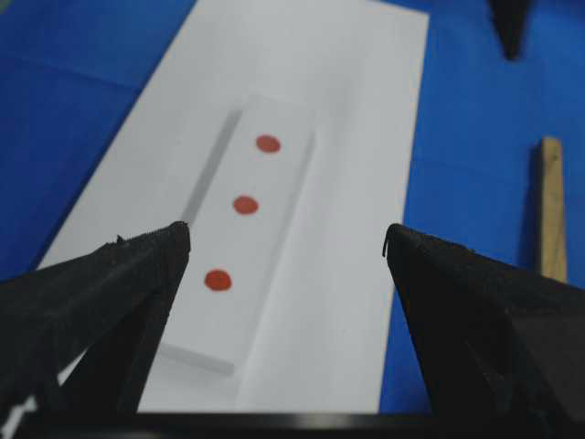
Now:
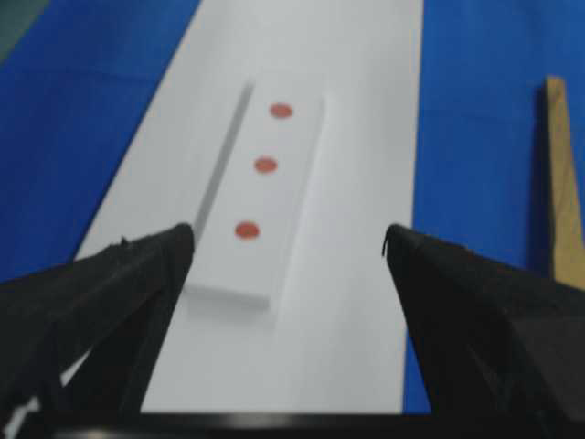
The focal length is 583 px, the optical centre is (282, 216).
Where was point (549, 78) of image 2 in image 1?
[546, 138]
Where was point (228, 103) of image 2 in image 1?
[210, 126]
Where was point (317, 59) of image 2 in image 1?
[310, 88]
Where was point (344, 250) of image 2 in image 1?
[320, 309]
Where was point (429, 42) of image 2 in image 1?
[427, 83]
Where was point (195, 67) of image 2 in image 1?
[179, 80]
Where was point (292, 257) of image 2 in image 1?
[263, 312]
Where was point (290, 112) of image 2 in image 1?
[276, 148]
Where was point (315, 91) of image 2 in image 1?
[306, 127]
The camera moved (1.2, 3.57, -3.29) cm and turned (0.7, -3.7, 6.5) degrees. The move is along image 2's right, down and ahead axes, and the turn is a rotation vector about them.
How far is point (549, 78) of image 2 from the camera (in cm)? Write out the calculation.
Match in image 1: (546, 138)
Lens distortion: small
Without the rotation = (546, 138) rotated by (-0.7, 3.7, -6.5) degrees = (582, 110)
Disparity in x = 582 − 549 = 33 px
Pixels from centre = 582 − 282 = 300 px
Depth = (focal length × move right − pixels from centre × move ahead) / disparity = (583 × 1.2 − 300 × (-3.29)) / 33 = (699.6 − (-987)) / 33 = 1686.6 / 33 = 51.1 cm
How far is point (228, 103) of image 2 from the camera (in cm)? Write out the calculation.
Match in image 1: (210, 126)
Lens distortion: small
Without the rotation = (210, 126) rotated by (-0.7, 3.7, -6.5) degrees = (239, 140)
Disparity in y = 140 − 103 = 37 px
Pixels from centre = 140 − 216 = -76 px
Depth = (focal length × move down − pixels from centre × move ahead) / disparity = (583 × 3.57 − (-76) × (-3.29)) / 37 = (2081.31 − 250.04) / 37 = 1831.27 / 37 = 49.5 cm
